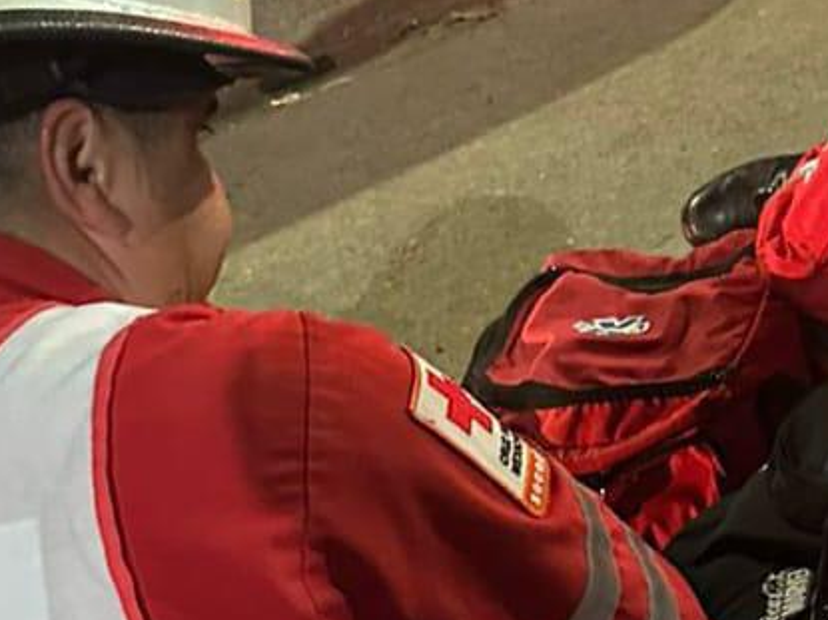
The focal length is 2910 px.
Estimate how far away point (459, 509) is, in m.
1.533
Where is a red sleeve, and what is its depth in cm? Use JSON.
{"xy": [485, 561], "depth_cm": 155.7}
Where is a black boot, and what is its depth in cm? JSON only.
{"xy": [733, 198], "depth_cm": 260.1}
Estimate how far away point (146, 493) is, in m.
1.465
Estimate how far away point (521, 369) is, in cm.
229.0
